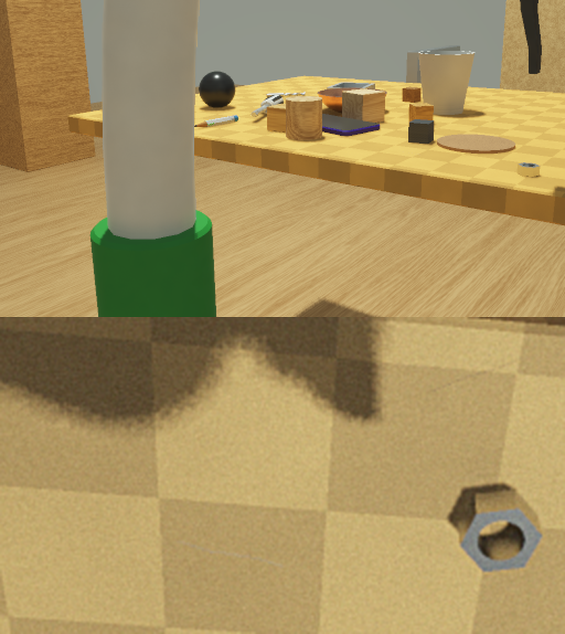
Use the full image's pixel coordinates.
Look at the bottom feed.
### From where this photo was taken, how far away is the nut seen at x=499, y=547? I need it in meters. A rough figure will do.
Around 0.25 meters

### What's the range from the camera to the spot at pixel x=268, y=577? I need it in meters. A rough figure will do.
Around 0.27 meters

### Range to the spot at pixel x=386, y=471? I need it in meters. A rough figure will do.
Around 0.25 meters

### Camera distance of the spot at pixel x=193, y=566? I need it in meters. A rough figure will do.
Around 0.27 meters

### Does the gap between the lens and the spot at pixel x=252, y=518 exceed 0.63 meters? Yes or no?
No

